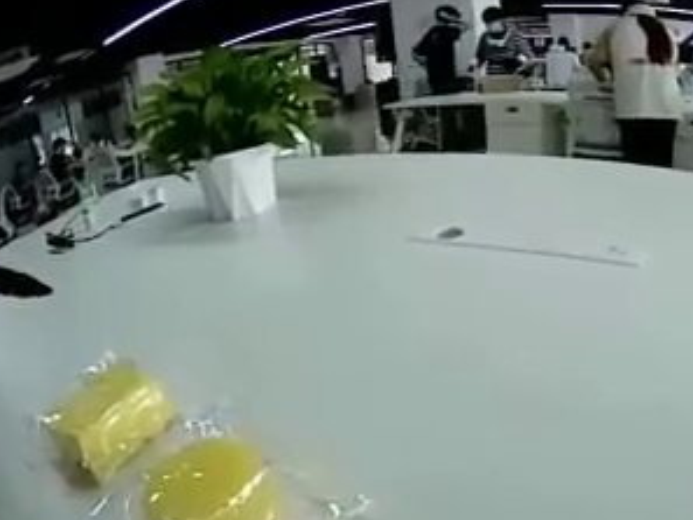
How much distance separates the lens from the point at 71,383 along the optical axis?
1.475 feet

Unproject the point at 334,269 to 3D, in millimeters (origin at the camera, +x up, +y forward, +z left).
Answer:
(-11, 590, 14)

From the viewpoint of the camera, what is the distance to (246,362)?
0.42m

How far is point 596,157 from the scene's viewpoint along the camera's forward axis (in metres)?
2.89

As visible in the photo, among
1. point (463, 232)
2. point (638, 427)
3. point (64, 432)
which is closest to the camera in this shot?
point (638, 427)

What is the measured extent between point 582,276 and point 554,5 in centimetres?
676.6

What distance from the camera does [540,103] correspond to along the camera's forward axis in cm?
284.4

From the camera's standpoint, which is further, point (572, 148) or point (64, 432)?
point (572, 148)

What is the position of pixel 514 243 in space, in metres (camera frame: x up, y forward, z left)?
(0.024, 0.578, -0.203)

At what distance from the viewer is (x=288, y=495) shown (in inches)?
10.56

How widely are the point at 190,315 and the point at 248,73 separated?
0.48 meters

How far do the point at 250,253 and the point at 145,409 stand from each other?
1.275 ft

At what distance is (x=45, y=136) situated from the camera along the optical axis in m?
5.17

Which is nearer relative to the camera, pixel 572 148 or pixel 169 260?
pixel 169 260

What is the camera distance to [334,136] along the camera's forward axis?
5.62m

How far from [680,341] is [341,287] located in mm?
343

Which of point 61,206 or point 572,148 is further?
point 61,206

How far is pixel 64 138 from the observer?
5.35 metres

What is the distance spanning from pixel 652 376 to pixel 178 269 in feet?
2.07

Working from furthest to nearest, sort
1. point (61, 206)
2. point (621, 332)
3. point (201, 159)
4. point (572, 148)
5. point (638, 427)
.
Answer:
point (61, 206) > point (572, 148) > point (201, 159) > point (621, 332) > point (638, 427)

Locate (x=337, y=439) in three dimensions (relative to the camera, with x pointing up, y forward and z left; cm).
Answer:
(-11.7, 30.9, 0.8)

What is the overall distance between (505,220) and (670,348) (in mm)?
362

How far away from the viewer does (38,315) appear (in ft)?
2.23
